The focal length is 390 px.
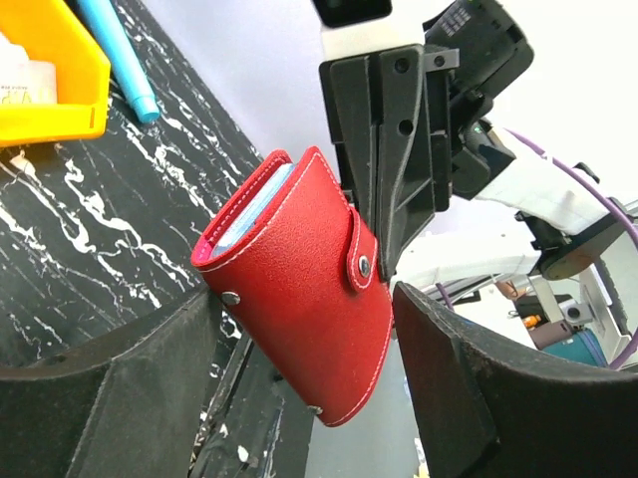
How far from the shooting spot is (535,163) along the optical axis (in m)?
0.37

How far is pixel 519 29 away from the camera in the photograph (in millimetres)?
245

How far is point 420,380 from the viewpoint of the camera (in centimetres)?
10.8

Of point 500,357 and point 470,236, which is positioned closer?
point 500,357

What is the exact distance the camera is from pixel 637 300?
0.68 meters

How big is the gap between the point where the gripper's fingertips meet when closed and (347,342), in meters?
0.03

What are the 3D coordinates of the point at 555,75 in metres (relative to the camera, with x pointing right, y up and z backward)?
(0.393, 0.270, -0.622)

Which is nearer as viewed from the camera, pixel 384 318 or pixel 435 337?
pixel 435 337

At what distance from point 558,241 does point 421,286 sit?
0.558 ft

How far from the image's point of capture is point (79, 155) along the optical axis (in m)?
0.36

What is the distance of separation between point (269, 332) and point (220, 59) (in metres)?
0.66

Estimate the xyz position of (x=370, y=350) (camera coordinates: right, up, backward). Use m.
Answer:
(0.026, -0.048, -0.173)

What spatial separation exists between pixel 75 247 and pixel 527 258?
19.19 inches

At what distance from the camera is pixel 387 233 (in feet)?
0.64

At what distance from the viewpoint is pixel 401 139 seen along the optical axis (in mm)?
207

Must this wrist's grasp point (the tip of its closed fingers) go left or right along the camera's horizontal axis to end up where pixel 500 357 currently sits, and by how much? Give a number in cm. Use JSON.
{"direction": "right", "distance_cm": 3.9}

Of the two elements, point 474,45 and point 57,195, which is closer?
point 474,45

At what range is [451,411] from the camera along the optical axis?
85 millimetres

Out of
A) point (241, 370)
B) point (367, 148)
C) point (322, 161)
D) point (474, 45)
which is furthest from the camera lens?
point (241, 370)

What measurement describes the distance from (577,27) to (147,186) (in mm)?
661

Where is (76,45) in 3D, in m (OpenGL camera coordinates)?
(-0.202, 0.169, -0.331)

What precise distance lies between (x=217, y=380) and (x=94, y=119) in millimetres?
268

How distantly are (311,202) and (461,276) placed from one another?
16.00 inches

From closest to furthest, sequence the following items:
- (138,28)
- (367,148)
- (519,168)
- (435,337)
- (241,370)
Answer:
(435,337) < (367,148) < (519,168) < (241,370) < (138,28)

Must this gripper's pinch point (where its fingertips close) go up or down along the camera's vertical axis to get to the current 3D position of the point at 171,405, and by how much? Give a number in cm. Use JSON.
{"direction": "down", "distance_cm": 2.1}

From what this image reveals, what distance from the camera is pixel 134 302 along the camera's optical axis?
1.109 ft

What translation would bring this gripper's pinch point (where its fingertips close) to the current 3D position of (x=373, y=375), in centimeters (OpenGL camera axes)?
(2.9, -4.2, -2.5)
